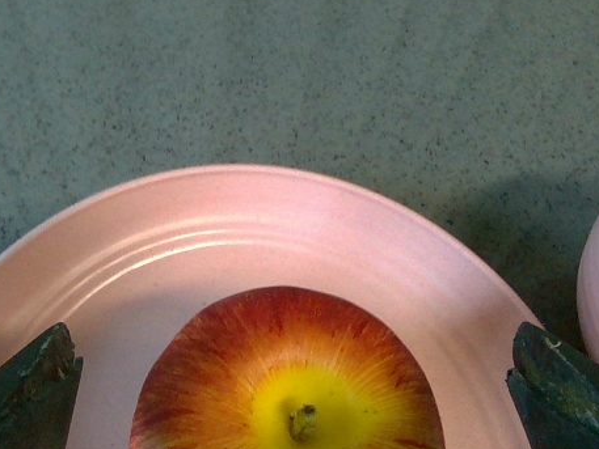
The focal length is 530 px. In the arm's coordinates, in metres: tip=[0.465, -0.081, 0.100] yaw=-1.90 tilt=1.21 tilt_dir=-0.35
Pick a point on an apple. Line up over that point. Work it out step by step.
Apple: pixel (287, 413)
Spot straight below the gripper: (275, 354)
Offset right in the image ≈ 0.003 m
Offset up in the image ≈ -0.011 m
Image right, in the arm's axes = (cos(yaw), sin(yaw)) = (cos(-1.90), sin(-1.90)) = (-0.323, -0.946)
Image up, in the arm's axes = (-sin(yaw), cos(yaw)) = (0.946, -0.323)
Move = offset right * image right + offset up * image up = 0.003 * (-0.323, -0.946) + (-0.011) * (0.946, -0.323) = (-0.011, 0.001) m
Target = tip + move = (0.465, -0.081) + (-0.011, 0.001) = (0.454, -0.080) m
Length of the move = sqrt((-0.011)^2 + 0.001^2) = 0.011 m
Lined up before moving (within 0.02 m)? 0.011 < 0.02, so yes
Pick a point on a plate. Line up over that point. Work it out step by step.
Plate: pixel (122, 266)
Spot straight below the gripper: (275, 354)
Offset right in the image ≈ -0.044 m
Offset up in the image ≈ 0.056 m
Image right, in the arm's axes = (cos(yaw), sin(yaw)) = (cos(-1.90), sin(-1.90)) = (-0.323, -0.946)
Image up, in the arm's axes = (-sin(yaw), cos(yaw)) = (0.946, -0.323)
Move = offset right * image right + offset up * image up = -0.044 * (-0.323, -0.946) + 0.056 * (0.946, -0.323) = (0.067, 0.024) m
Target = tip + move = (0.465, -0.081) + (0.067, 0.024) = (0.532, -0.057) m
Length of the move = sqrt(0.067^2 + 0.024^2) = 0.071 m
Lined up before moving (within 0.02 m)? 0.071 >= 0.02, so no
